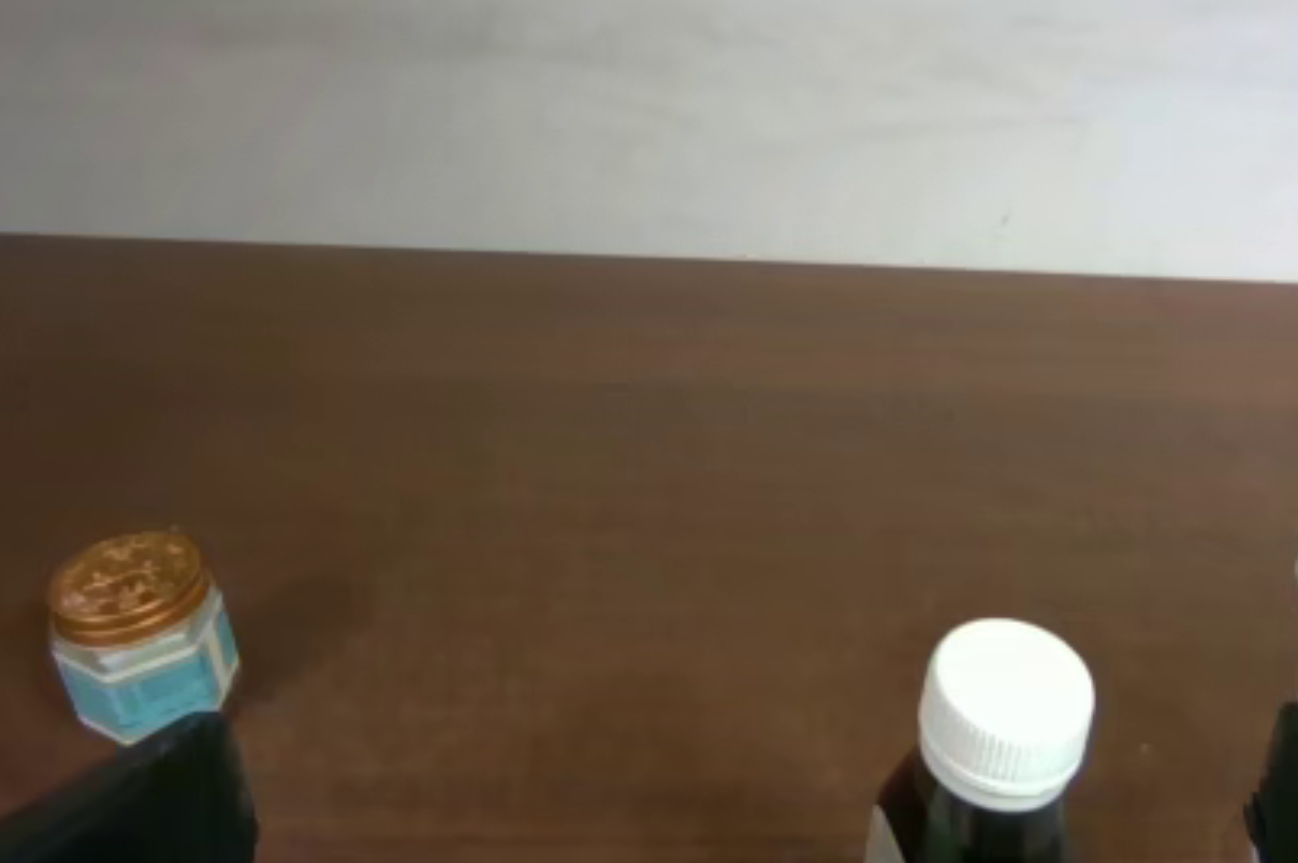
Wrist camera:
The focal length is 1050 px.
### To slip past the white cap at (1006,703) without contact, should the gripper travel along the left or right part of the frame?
left

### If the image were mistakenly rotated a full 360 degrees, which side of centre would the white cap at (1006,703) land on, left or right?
right

